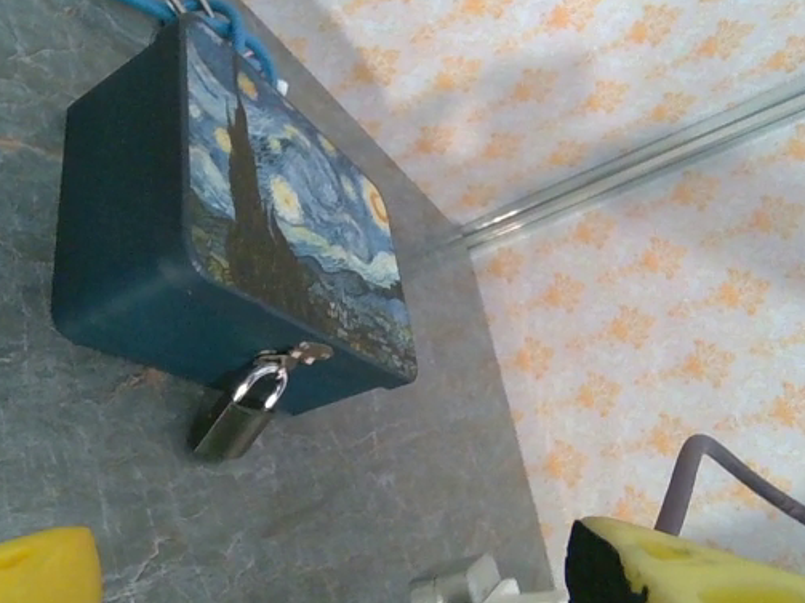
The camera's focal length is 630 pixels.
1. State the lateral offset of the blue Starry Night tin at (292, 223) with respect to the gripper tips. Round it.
left: 2 cm
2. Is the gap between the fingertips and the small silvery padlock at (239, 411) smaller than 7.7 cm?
no
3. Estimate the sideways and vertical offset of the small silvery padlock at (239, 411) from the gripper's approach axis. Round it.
left: 4 cm, down: 8 cm
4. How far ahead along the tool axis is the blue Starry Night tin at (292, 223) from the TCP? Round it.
19 cm
